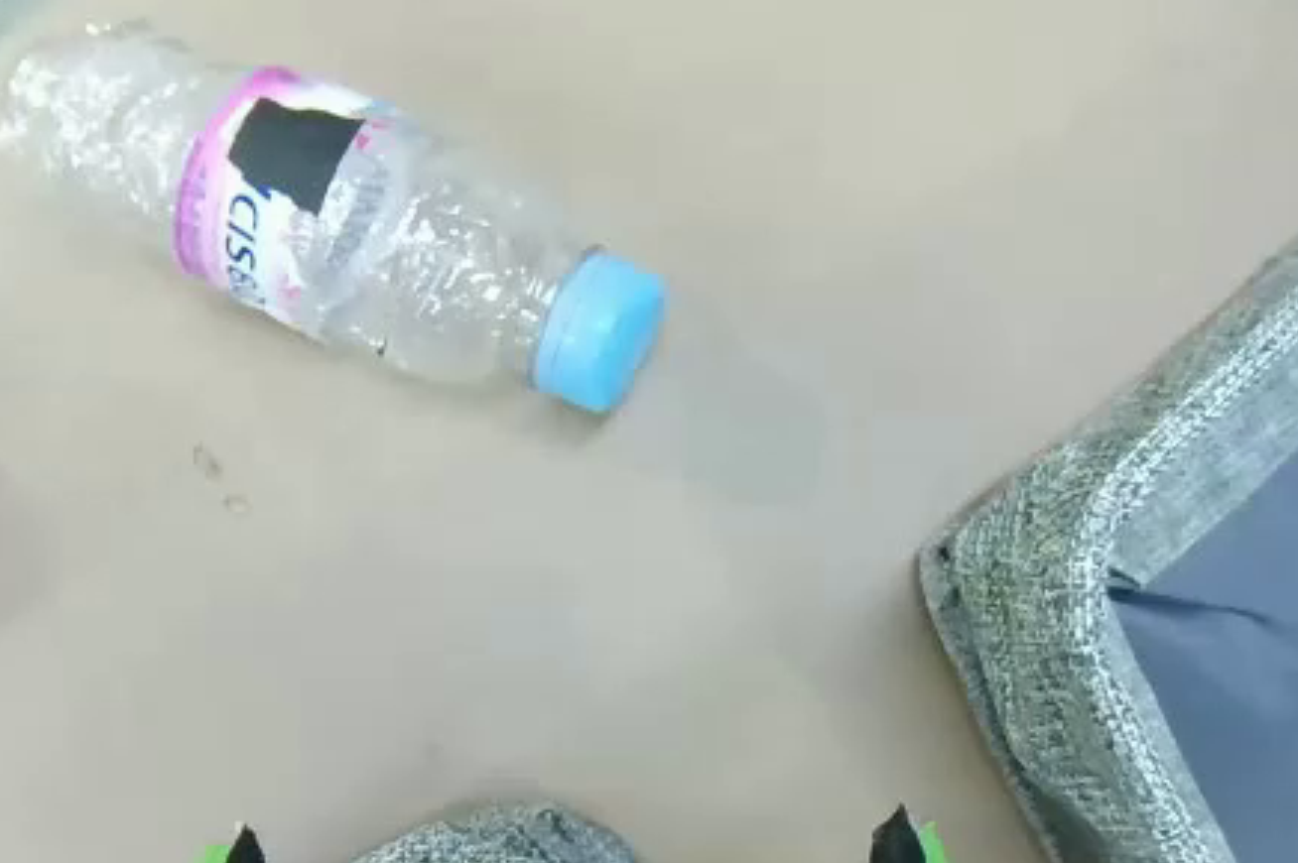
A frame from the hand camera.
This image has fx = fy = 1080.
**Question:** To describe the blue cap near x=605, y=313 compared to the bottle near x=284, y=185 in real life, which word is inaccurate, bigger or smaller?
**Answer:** Bigger.

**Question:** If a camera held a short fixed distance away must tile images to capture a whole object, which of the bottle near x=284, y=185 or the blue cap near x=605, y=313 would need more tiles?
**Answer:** The bottle.

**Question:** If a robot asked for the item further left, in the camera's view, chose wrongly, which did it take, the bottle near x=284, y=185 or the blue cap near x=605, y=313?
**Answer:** The blue cap.

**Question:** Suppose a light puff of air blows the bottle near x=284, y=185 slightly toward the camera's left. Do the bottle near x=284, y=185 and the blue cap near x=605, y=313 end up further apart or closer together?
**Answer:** Further apart.

